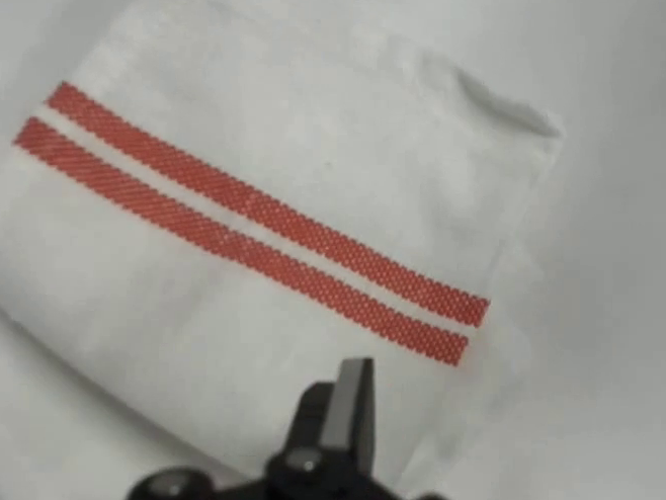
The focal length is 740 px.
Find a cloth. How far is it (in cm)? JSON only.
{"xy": [252, 199], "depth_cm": 25.2}
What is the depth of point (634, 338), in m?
0.30
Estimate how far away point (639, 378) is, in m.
0.30
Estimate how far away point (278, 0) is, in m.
0.28
